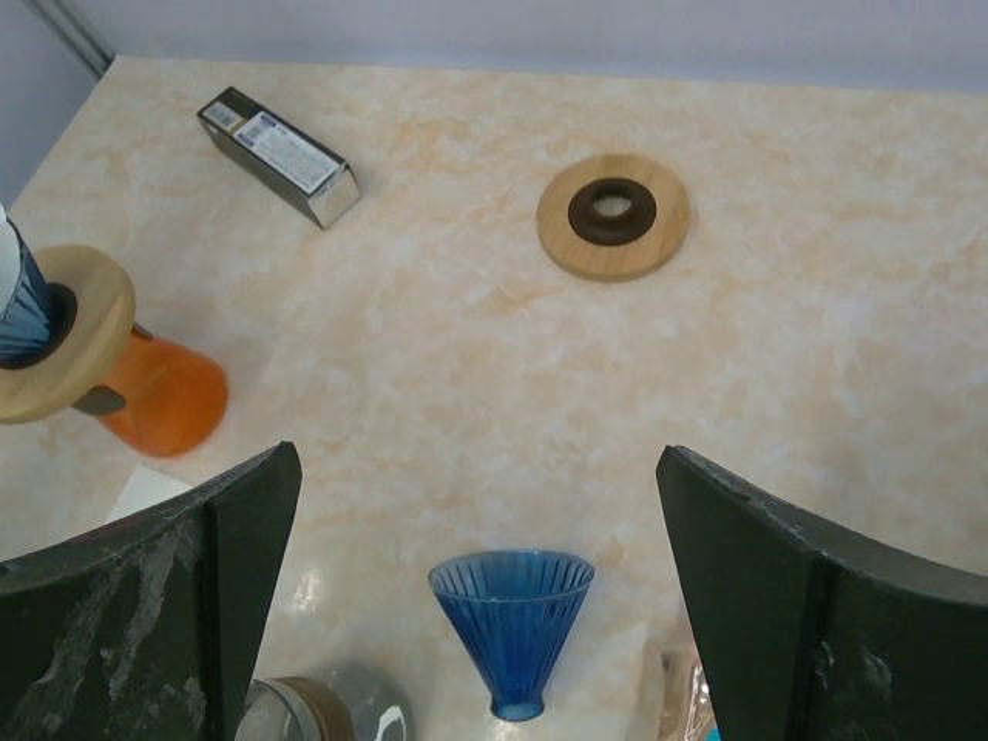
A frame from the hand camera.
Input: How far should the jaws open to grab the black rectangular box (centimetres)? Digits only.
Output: 5.6
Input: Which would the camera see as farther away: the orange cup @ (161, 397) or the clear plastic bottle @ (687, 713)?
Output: orange cup
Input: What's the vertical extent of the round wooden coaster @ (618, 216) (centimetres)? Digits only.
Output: 2.0
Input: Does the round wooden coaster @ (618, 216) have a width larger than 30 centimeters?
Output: Nope
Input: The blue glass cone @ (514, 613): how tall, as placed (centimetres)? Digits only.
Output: 8.2
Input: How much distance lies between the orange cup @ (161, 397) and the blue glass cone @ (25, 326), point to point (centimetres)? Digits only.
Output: 11.2
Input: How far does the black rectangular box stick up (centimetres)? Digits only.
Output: 4.2
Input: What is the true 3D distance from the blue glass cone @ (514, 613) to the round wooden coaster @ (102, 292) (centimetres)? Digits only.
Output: 30.8
